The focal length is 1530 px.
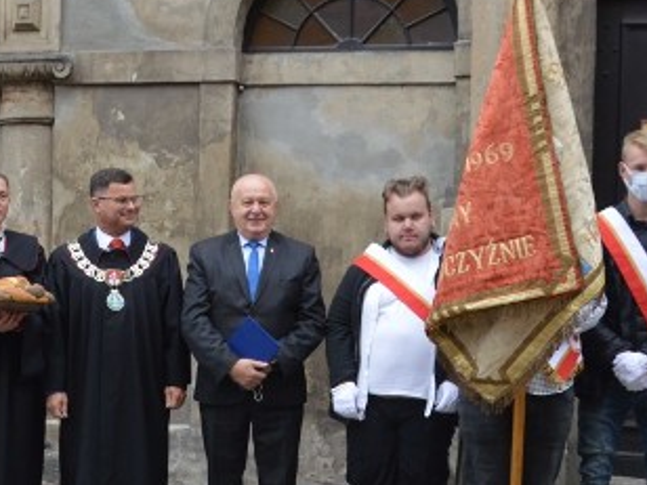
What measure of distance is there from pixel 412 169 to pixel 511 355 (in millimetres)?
4118

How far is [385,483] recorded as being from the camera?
708 cm

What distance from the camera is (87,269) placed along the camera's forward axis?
7.23 m

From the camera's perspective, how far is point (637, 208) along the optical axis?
274 inches

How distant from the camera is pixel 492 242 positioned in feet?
21.2

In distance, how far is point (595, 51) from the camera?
10.3 m

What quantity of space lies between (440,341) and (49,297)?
70.8 inches

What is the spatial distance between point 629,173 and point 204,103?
13.9 feet

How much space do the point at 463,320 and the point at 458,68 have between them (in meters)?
4.06

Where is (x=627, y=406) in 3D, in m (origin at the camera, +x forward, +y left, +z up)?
(7.05, -1.35, -0.74)

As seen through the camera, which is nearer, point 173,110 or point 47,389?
point 47,389

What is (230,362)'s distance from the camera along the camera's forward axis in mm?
6982

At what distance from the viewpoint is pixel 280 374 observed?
7.11m

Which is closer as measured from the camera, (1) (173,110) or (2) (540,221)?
(2) (540,221)

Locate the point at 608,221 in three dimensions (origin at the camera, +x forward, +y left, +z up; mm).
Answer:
(6941, -1238, 86)

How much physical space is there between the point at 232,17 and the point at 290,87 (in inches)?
24.4

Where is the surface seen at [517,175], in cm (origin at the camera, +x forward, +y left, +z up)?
(646, -79, 27)

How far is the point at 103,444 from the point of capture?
7.07m

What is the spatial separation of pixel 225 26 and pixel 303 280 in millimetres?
3777

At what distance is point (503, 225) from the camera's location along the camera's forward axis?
21.2 ft
